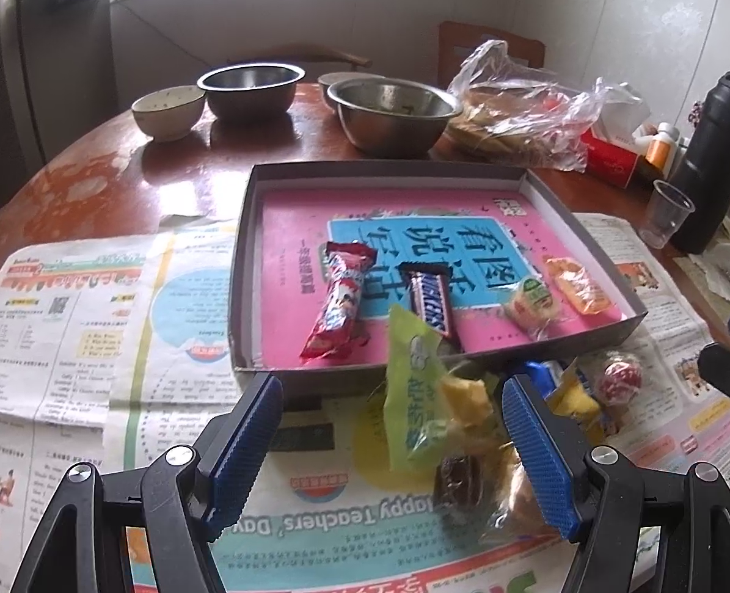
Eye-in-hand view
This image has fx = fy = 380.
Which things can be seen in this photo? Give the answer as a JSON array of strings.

["gripper fingers", "table", "newspaper", "shallow box", "wrapped snacks", "bowls", "clear plastic bag", "clear plastic cup", "black bottle"]

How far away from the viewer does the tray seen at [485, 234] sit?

0.335 meters

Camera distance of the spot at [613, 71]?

0.788 meters

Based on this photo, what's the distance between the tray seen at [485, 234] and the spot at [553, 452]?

0.286 meters

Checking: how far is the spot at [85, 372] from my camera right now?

0.208 meters

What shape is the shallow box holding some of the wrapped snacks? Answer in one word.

Rectangular

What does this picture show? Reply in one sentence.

A two-fingered gripper reaches over a newspaper-covered table with wrapped snacks in and in front of a shallow box, and bowls and a plastic bag behind it.

